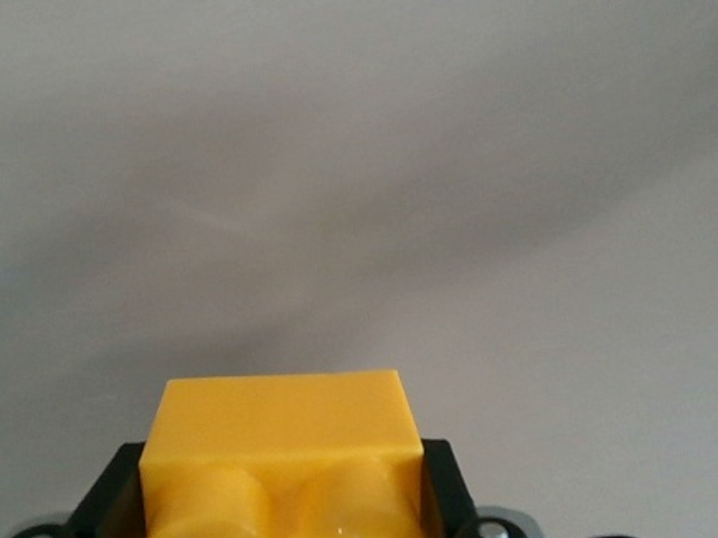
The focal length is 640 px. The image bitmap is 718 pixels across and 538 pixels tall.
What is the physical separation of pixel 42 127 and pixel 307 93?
9.4 centimetres

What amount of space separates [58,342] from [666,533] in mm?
327

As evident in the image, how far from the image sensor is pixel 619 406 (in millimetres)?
321

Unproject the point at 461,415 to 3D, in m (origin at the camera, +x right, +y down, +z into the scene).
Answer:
(0.047, 0.067, 0.301)

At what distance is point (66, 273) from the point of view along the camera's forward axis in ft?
0.772

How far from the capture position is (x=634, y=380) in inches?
12.45

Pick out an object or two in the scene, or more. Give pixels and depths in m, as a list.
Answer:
- yellow block (286,451): 0.141 m

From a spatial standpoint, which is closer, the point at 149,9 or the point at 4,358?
the point at 149,9

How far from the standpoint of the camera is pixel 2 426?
0.253 meters

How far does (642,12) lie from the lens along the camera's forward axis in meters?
0.247

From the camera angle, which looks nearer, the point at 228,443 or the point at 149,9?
the point at 228,443

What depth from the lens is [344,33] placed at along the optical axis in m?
0.225

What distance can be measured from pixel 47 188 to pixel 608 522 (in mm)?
317

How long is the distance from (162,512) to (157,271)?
127 mm

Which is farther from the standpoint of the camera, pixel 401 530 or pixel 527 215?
pixel 527 215

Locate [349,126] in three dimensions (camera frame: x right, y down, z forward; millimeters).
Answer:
(-4, -54, 238)

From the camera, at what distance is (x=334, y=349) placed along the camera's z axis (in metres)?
0.273

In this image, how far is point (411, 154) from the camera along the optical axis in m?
0.248
